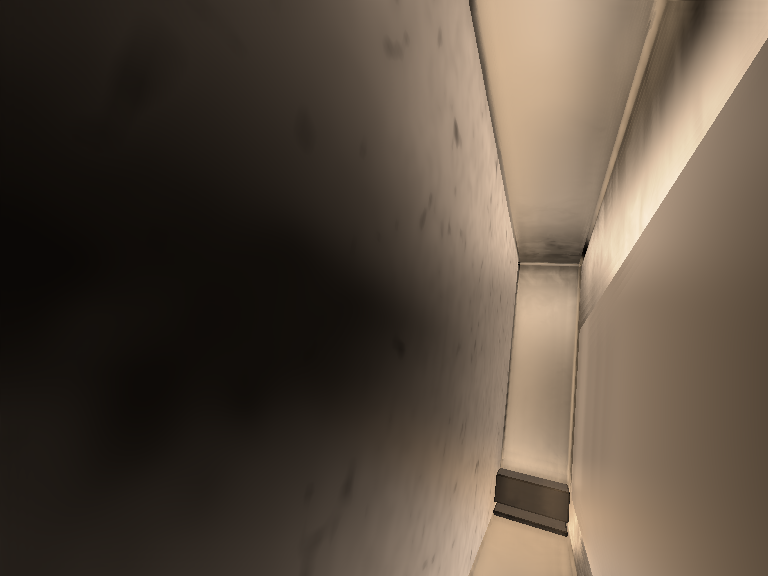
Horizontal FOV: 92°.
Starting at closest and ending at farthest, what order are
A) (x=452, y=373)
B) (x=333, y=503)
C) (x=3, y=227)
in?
1. (x=3, y=227)
2. (x=333, y=503)
3. (x=452, y=373)

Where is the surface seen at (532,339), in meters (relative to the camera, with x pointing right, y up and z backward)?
(0.448, -0.156, -1.119)

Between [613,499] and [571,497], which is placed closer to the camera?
[613,499]

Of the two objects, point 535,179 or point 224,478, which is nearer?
point 224,478

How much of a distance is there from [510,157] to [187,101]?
0.633 meters

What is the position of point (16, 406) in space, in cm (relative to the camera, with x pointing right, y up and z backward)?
(-7.3, -2.4, -7.4)

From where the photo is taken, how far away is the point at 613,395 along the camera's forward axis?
477 millimetres

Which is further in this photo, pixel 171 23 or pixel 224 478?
pixel 224 478

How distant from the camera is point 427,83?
0.934ft

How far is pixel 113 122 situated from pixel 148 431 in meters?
0.078

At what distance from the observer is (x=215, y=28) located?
4.34 inches

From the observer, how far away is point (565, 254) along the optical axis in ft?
3.469

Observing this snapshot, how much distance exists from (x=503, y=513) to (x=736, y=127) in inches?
40.39

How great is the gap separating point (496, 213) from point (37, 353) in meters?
0.670

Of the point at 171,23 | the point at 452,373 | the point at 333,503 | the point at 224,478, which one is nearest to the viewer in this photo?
the point at 171,23

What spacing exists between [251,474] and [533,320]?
1.116 m

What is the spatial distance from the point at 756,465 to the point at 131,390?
23.5 cm

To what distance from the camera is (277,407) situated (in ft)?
0.484

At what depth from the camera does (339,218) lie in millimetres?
181

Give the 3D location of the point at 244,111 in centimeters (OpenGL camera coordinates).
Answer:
(-4.6, 5.8, -12.2)

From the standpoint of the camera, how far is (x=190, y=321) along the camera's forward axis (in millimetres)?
109

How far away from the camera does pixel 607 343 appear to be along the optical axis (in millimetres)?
552

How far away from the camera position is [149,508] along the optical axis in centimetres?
10.1
